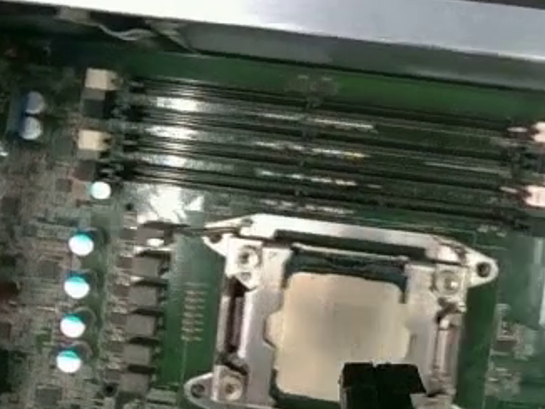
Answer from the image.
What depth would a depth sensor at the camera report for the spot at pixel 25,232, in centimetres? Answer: roughly 25.1 centimeters
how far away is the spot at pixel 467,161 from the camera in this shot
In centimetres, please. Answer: roughly 22.6 centimeters
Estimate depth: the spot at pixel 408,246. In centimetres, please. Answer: roughly 23.2 centimeters
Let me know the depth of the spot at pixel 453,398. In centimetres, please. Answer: roughly 23.8 centimeters
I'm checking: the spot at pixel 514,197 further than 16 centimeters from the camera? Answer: yes
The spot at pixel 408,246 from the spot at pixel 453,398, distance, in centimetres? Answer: roughly 5.7 centimeters
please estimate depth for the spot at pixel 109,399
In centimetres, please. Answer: roughly 25.5 centimeters
